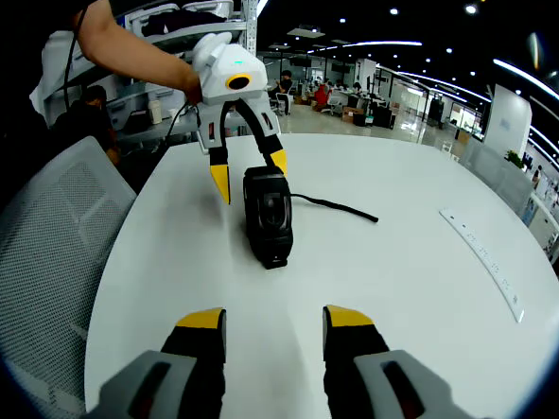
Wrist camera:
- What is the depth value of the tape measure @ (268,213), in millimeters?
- 192 millimetres
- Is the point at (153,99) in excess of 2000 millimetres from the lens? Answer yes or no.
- No
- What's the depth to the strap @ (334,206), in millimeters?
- 301 millimetres
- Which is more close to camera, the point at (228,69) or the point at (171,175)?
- The point at (228,69)
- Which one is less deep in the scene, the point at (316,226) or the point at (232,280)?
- The point at (232,280)
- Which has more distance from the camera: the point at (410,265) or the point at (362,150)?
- The point at (362,150)
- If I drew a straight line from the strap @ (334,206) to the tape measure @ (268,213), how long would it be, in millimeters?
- 145 millimetres
